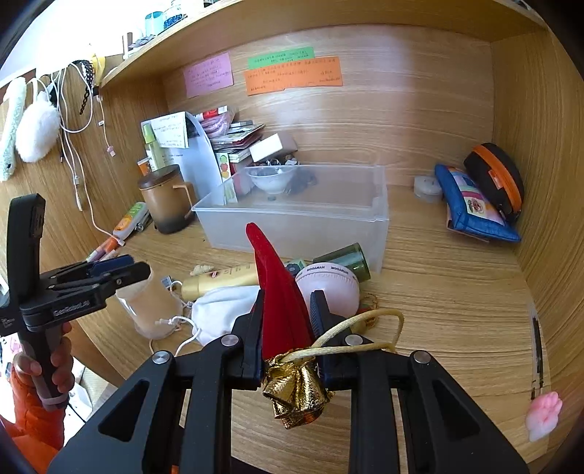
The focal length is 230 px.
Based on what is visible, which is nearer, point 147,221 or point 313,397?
point 313,397

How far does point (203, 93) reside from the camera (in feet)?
1.436

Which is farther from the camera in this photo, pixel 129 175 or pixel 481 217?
pixel 129 175

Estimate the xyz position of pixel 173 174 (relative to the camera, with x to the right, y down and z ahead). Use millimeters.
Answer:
(-203, -120, 348)

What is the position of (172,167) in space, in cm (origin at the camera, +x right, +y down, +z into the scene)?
(-21.8, -14.2, 36.9)

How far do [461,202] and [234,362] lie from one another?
13.09 inches

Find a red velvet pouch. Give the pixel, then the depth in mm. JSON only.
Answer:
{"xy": [281, 288], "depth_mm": 109}

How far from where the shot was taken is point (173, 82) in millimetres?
430

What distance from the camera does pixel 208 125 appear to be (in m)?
0.404

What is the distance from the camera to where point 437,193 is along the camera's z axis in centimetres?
34.8

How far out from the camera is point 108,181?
14.93 inches

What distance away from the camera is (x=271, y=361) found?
2.92 inches

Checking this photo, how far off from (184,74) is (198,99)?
0.088m

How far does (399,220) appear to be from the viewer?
0.333 metres

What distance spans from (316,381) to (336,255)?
0.162 metres

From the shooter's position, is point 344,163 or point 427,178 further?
point 344,163

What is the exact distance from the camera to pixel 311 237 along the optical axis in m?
0.259

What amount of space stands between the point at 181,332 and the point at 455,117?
0.559m
